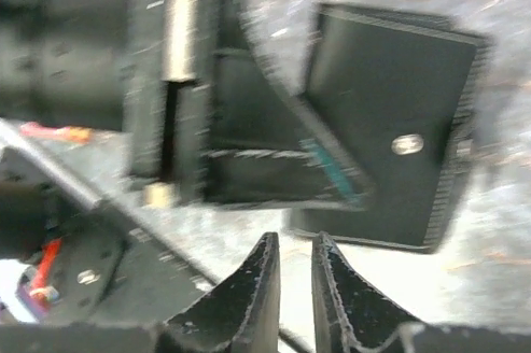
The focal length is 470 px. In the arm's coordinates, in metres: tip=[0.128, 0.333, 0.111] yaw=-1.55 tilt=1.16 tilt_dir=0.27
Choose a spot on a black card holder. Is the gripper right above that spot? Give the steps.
Black card holder: pixel (395, 66)
Where the gripper would land: (399, 258)
Gap right in the picture ≈ 0.022 m
Gap up in the picture ≈ 0.076 m
Picture right, in the arm's axes = (cos(yaw), sin(yaw)) = (cos(-1.55), sin(-1.55)) = (0.021, -1.000)
Picture up, in the arm's axes = (-sin(yaw), cos(yaw)) = (1.000, 0.021)
Move = gap right × picture right + gap up × picture up = 0.022 × (0.021, -1.000) + 0.076 × (1.000, 0.021) = (0.076, -0.020) m
Target = tip + move = (0.128, 0.333) + (0.076, -0.020) = (0.204, 0.313) m
Distance to move = √(0.076² + (-0.020)²) = 0.079 m
Lined up (within 0.02 m)? 0.079 ≥ 0.02, so no
